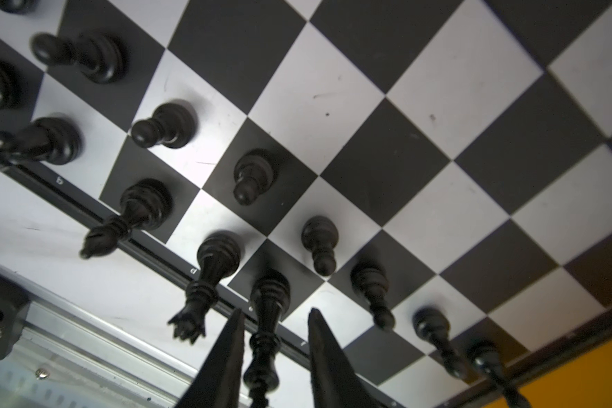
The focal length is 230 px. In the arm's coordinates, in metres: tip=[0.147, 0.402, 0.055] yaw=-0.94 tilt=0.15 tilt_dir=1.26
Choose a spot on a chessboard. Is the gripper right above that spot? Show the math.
Chessboard: at (426, 110)
Going straight down, the gripper lands at: (272, 313)
Gap right in the picture: about 0.055 m
Gap up in the picture: about 0.077 m
Picture right, in the arm's axes = (cos(yaw), sin(yaw)) = (cos(-0.94), sin(-0.94)) = (0.590, -0.808)
Picture up, in the arm's axes = (-sin(yaw), cos(yaw)) = (0.808, 0.590)
Move = gap right * picture right + gap up * picture up = 0.055 * (0.590, -0.808) + 0.077 * (0.808, 0.590) = (0.095, 0.001) m
New position = tip + move = (0.147, 0.402) + (0.095, 0.001) = (0.242, 0.403) m
Distance to move = sqrt(0.095^2 + 0.001^2) = 0.095 m
Lined up (within 0.02 m)? 0.095 >= 0.02, so no
